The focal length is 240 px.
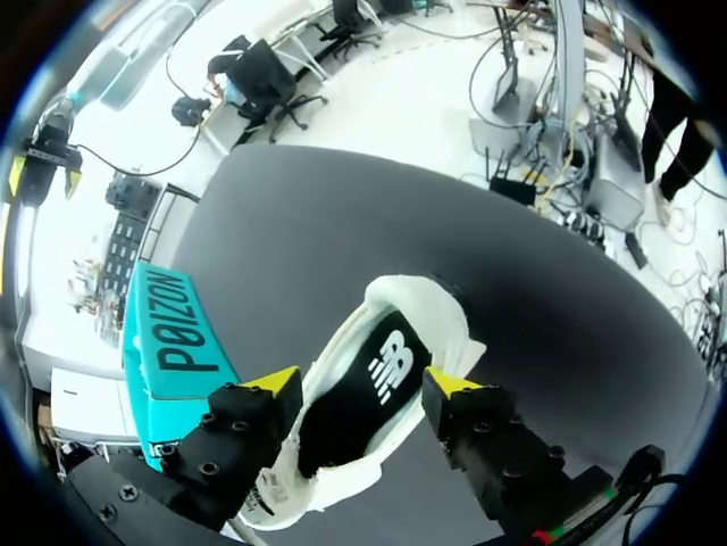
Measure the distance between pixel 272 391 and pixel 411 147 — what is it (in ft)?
4.53

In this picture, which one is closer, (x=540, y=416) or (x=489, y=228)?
(x=540, y=416)

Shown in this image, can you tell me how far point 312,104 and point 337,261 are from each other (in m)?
2.39

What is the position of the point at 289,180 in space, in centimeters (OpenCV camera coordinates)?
(-13.1, -17.2, 37.3)

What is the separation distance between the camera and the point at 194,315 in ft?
1.26

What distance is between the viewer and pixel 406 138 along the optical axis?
1218 millimetres

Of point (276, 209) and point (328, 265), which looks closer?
point (328, 265)

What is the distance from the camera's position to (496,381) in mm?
171

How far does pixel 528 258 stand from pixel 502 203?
0.06 metres

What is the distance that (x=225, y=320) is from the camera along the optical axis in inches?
14.56

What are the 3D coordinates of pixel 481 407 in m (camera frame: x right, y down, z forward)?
(0.043, 0.048, 0.073)

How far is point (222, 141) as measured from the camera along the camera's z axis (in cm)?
217.1

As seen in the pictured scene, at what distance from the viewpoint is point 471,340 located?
18.3cm

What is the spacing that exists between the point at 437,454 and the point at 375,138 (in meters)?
1.58

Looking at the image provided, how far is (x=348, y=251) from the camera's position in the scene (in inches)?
10.80

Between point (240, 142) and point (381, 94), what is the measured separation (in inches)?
76.09

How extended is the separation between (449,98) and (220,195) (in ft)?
4.77

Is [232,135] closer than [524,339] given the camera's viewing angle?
No

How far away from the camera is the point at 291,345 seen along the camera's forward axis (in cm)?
28.3

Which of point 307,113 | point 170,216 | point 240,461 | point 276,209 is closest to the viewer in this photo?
point 240,461

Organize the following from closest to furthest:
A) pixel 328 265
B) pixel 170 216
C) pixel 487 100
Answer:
pixel 328 265, pixel 487 100, pixel 170 216

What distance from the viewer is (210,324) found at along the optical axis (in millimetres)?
394

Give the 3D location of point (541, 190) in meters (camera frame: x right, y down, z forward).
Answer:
(0.698, -0.355, 0.713)
